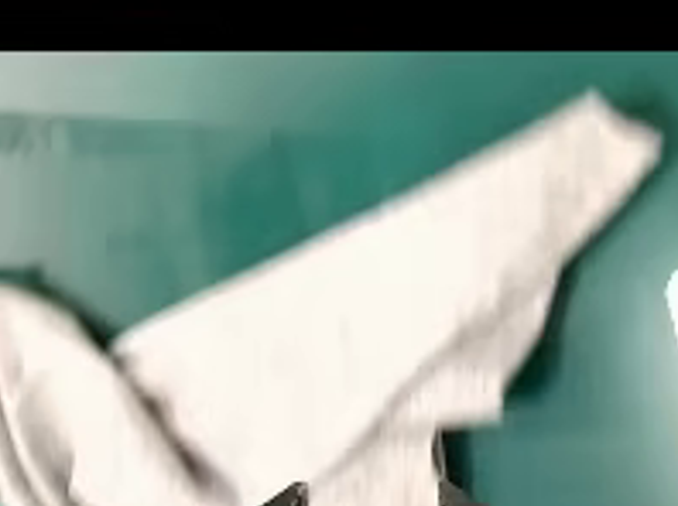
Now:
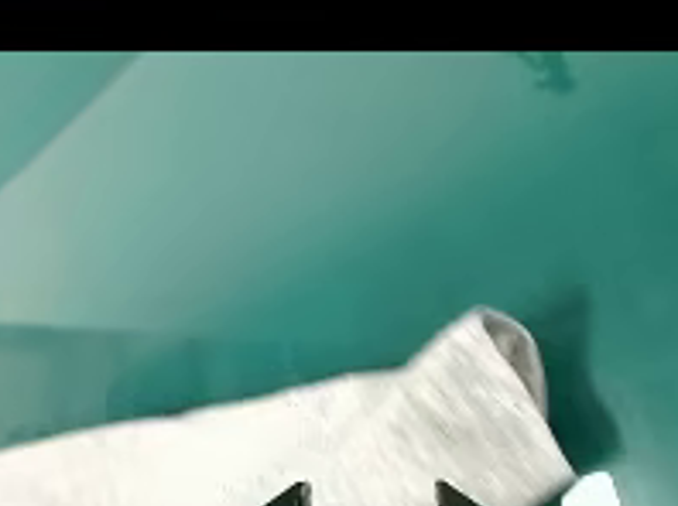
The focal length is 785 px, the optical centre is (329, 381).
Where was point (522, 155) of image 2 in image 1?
out of view
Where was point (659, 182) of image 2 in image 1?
out of view
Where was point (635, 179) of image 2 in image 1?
out of view
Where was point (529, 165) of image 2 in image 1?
out of view
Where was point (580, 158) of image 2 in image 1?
out of view
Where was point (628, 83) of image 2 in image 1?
out of view
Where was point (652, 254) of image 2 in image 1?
out of view
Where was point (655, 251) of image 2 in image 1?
out of view
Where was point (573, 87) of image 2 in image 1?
out of view
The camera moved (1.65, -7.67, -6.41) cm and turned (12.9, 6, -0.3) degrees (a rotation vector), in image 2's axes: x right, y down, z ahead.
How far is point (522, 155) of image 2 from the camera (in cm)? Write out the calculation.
Match in image 1: out of view, so can't triangulate
Estimated depth: about 28.9 cm
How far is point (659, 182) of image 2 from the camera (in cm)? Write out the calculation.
Match in image 1: out of view, so can't triangulate
Estimated depth: about 25.8 cm
